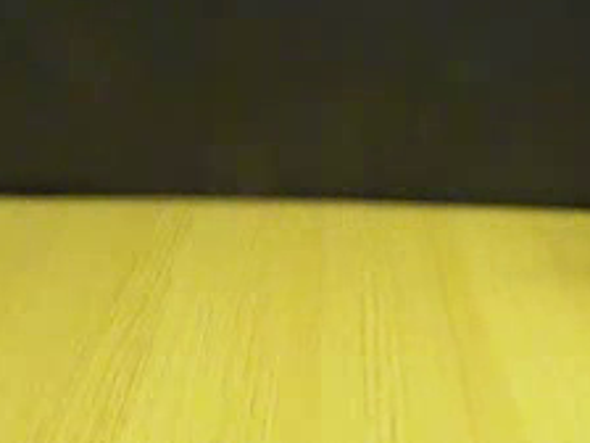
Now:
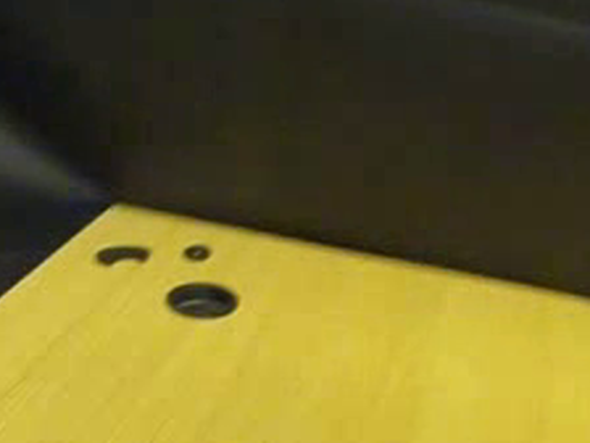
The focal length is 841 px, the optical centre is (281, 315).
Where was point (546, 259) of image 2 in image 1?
[297, 156]
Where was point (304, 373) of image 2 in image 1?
out of view
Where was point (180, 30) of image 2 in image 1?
out of view
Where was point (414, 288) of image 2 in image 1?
[142, 223]
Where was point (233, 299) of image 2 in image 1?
out of view
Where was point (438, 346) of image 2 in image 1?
[169, 286]
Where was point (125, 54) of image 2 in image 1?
out of view
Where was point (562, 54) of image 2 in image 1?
out of view
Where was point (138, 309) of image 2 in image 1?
out of view
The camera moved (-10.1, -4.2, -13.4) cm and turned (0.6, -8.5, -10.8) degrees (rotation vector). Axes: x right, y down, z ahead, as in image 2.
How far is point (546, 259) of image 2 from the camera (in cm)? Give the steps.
Match in image 1: (297, 156)
Lens distortion: too large to triangulate
Depth: about 61.5 cm
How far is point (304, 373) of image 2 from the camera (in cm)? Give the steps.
Match in image 1: out of view, so can't triangulate
Depth: about 54.8 cm
